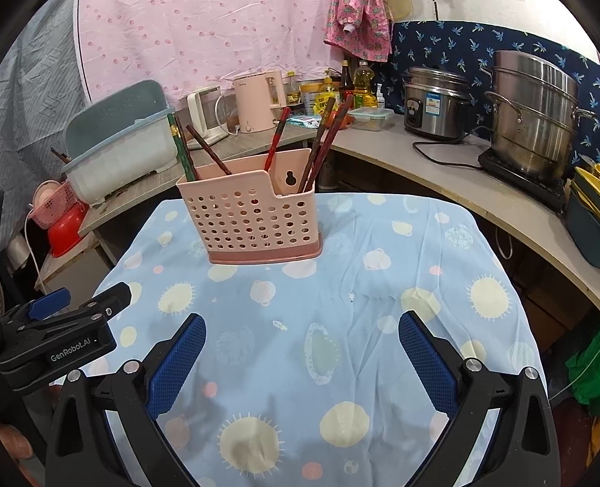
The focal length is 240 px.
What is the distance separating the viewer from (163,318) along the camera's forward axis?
296 mm

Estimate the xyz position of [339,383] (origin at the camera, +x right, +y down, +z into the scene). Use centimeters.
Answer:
(4.0, 14.1, 21.0)

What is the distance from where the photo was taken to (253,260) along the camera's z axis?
0.363 m

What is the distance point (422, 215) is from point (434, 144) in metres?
0.455

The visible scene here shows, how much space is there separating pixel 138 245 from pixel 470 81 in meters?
1.249

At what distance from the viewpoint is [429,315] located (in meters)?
0.239

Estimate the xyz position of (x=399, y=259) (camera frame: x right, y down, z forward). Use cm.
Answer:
(14.3, 2.2, 32.4)

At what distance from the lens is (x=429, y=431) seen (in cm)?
14.8

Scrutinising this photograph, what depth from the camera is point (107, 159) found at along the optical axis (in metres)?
0.493

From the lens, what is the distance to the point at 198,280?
0.347 m

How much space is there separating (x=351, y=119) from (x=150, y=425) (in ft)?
3.120

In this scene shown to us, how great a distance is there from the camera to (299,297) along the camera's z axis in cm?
30.3

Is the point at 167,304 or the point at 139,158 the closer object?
the point at 167,304

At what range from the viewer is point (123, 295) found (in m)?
0.143

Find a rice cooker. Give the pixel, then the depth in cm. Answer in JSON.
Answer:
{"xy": [436, 106], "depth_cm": 59.6}

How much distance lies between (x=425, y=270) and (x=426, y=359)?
262mm

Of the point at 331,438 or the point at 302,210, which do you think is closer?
the point at 331,438

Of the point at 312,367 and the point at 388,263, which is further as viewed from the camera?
the point at 388,263
